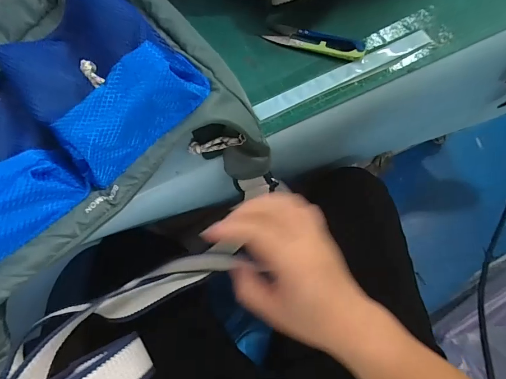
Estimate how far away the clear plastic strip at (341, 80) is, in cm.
35.9
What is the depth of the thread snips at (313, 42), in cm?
37.2
